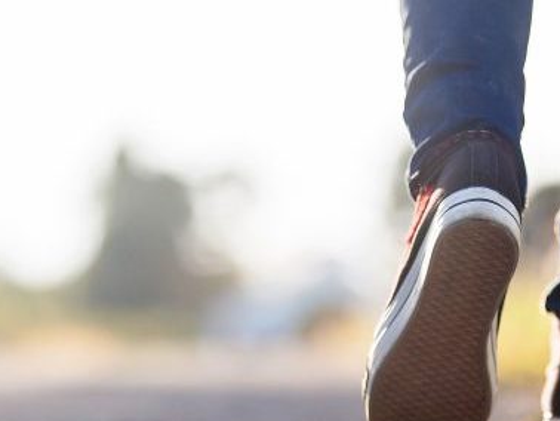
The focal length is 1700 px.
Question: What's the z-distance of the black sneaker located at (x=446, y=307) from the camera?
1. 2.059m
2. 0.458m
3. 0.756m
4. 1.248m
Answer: 4

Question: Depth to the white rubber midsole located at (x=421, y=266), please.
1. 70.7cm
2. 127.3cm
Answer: 2

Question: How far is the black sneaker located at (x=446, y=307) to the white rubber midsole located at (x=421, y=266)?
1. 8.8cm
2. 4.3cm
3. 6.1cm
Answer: 2

